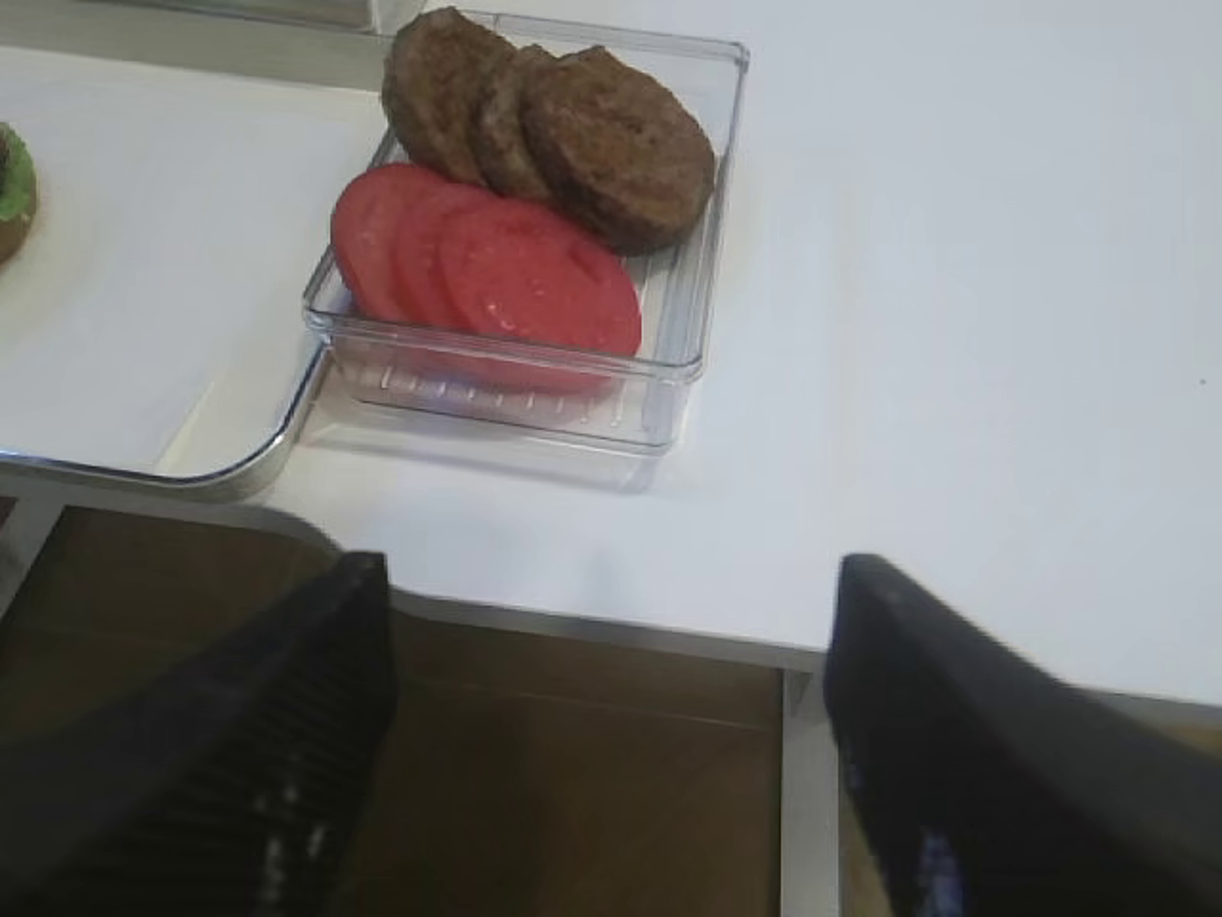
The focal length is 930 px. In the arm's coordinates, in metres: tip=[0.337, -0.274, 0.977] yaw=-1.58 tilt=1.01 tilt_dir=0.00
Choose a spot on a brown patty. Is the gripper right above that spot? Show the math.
Brown patty: at (503, 153)
Spot straight below the gripper: (610, 879)
Error right in the image ≈ -0.043 m
Error up in the image ≈ 0.247 m
Image right, in the arm's axes = (cos(yaw), sin(yaw)) = (cos(-1.58), sin(-1.58)) = (-0.009, -1.000)
Image up, in the arm's axes = (-sin(yaw), cos(yaw)) = (1.000, -0.009)
Move = error right × image right + error up × image up = -0.043 × (-0.009, -1.000) + 0.247 × (1.000, -0.009) = (0.247, 0.041) m
New position = tip + move = (0.337, -0.274) + (0.247, 0.041) = (0.584, -0.233) m
Distance to move = √(0.247² + 0.041²) = 0.250 m
Lined up (within 0.02 m)? 0.250 ≥ 0.02, so no
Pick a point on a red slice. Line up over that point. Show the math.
Red slice: at (371, 209)
Spot straight below the gripper: (610, 879)
Error right in the image ≈ -0.085 m
Error up in the image ≈ 0.204 m
Image right, in the arm's axes = (cos(yaw), sin(yaw)) = (cos(-1.58), sin(-1.58)) = (-0.009, -1.000)
Image up, in the arm's axes = (-sin(yaw), cos(yaw)) = (1.000, -0.009)
Move = error right × image right + error up × image up = -0.085 × (-0.009, -1.000) + 0.204 × (1.000, -0.009) = (0.205, 0.083) m
New position = tip + move = (0.337, -0.274) + (0.205, 0.083) = (0.542, -0.191) m
Distance to move = √(0.205² + 0.083²) = 0.221 m
Already lined up (within 0.02 m)? 0.221 ≥ 0.02, so no
